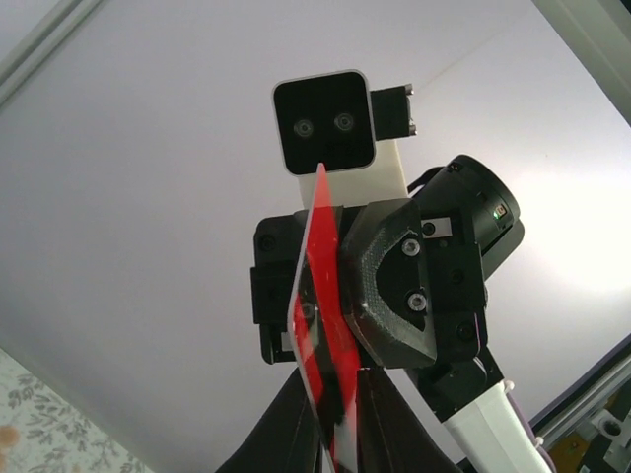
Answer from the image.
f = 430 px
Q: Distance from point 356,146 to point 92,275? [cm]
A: 63.3
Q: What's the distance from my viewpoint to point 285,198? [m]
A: 0.687
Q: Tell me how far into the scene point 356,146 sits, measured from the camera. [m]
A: 0.189
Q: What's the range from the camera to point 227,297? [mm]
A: 704
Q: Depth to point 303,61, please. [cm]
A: 65.8
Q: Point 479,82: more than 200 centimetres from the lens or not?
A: No.
